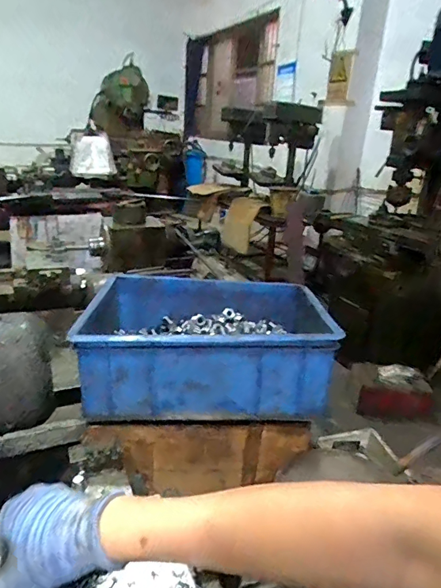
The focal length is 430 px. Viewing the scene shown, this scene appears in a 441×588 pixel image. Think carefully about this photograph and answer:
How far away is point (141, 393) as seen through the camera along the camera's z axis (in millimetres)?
642

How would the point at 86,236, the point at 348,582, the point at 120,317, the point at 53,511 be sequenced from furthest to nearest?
the point at 86,236 > the point at 120,317 > the point at 53,511 > the point at 348,582

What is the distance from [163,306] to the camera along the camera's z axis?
88.3 centimetres

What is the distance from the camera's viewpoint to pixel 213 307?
35.15 inches

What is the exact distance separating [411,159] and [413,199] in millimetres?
302

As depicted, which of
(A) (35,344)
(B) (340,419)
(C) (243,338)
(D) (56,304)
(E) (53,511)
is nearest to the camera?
(E) (53,511)

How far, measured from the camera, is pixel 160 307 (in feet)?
2.895

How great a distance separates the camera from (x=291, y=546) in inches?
11.53

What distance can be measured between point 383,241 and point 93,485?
6.672 feet

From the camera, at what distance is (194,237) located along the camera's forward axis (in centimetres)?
152.9

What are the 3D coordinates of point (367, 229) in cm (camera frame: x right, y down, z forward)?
(83.3, -36.5, 245.5)

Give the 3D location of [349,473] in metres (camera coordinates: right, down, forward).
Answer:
(0.187, 0.261, 0.626)

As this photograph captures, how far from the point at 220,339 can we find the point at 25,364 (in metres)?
0.301

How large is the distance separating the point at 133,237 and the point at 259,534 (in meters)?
1.133

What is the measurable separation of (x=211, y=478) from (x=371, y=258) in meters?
1.926

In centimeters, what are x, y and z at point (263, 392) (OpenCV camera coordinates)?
(6.5, 15.0, 65.5)

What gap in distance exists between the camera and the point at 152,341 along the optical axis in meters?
0.612

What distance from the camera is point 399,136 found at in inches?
84.39

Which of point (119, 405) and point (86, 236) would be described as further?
point (86, 236)

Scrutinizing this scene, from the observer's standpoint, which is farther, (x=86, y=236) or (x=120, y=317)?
(x=86, y=236)

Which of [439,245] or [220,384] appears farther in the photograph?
[439,245]

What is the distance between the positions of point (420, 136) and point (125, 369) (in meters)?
2.054

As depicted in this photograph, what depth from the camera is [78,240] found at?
2798 mm
